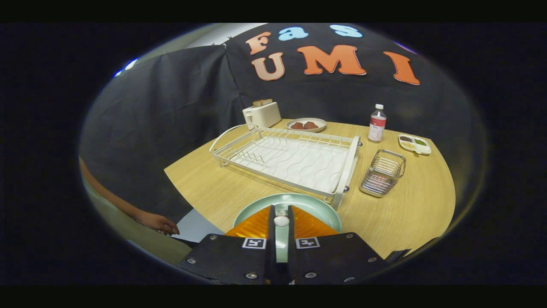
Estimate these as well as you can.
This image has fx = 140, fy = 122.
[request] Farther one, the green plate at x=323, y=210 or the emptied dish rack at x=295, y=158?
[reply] emptied dish rack
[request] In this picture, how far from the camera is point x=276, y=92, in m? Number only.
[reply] 0.786
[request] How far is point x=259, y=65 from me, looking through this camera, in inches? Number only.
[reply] 27.6
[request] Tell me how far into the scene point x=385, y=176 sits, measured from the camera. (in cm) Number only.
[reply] 21.4
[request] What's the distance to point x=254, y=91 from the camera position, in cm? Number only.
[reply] 87.7
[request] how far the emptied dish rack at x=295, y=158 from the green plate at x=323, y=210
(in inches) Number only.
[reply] 9.3
